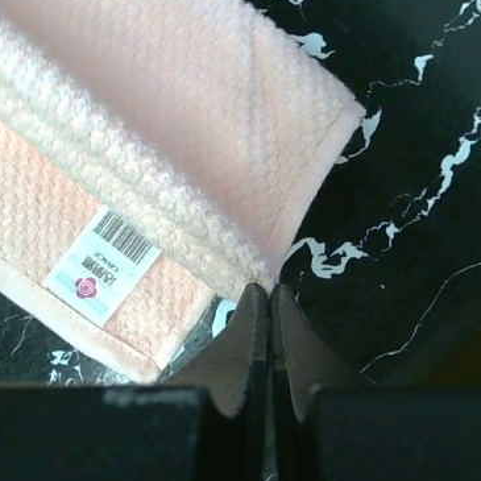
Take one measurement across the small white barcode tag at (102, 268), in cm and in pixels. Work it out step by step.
Physical size ≈ 3.0 cm
Edges: (73, 244), (130, 290)
Size in pixels = √((130 − 73)² + (290 − 244)²) = 73 px
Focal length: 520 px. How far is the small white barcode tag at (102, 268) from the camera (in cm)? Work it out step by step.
Depth = focal length × physical size / size in pixels = 520 × 3.0 / 73 = 21.4 cm
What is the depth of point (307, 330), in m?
0.11
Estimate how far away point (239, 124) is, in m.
0.18
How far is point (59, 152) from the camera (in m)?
0.16
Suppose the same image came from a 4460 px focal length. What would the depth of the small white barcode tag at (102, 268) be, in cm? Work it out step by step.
Depth = focal length × physical size / size in pixels = 4460 × 3.0 / 73 = 183.3 cm
